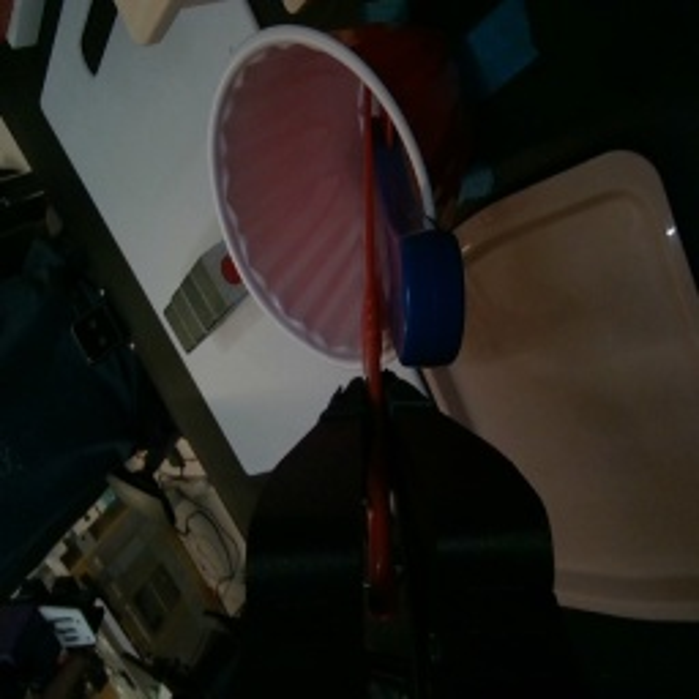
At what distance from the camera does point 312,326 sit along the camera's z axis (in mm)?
198

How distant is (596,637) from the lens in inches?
12.53

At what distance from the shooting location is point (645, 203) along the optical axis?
0.611 ft

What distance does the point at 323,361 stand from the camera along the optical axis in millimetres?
354

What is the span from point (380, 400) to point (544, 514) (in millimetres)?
54

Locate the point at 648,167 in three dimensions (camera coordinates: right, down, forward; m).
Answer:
(0.126, -0.058, 0.180)

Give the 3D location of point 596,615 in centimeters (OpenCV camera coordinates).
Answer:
(17.9, 14.6, 31.0)

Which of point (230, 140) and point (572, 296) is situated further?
point (572, 296)

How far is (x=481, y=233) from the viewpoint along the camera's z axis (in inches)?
9.06

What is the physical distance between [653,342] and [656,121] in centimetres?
8.2

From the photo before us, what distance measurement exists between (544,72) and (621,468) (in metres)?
0.17

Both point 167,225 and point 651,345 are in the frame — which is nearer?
point 651,345

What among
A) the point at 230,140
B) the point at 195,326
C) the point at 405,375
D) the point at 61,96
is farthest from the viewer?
the point at 61,96

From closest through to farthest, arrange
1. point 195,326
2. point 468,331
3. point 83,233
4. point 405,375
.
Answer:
point 468,331 → point 405,375 → point 195,326 → point 83,233

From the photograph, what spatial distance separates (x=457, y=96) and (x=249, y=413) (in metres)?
0.33

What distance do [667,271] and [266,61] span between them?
7.55 inches

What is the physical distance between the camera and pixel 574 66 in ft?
0.61

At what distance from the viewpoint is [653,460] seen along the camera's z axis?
0.784ft

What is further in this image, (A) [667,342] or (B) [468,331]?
(B) [468,331]

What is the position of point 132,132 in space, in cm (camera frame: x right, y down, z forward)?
(-19.1, -14.2, 36.8)

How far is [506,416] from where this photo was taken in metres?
0.28

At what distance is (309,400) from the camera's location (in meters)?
0.39

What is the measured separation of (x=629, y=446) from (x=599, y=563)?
0.08 metres
